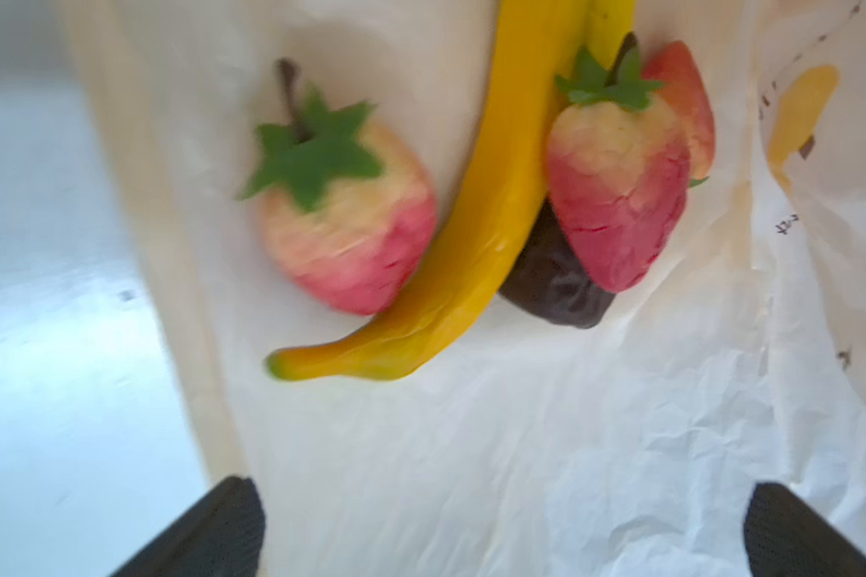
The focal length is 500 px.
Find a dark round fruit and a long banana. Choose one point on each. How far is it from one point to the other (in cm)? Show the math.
Dark round fruit: at (555, 292), depth ≈ 20.8 cm
Long banana: at (505, 147), depth ≈ 19.3 cm
Offset across the image ≈ 5.8 cm
Depth offset = 20.8 - 19.3 = 1.5 cm
Total distance = sqrt(offset across the image^2 + depth offset^2) = sqrt(5.8^2 + 1.5^2) = 6.0 cm
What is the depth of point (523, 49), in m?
0.183
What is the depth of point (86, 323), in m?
0.142
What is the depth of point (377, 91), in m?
0.171
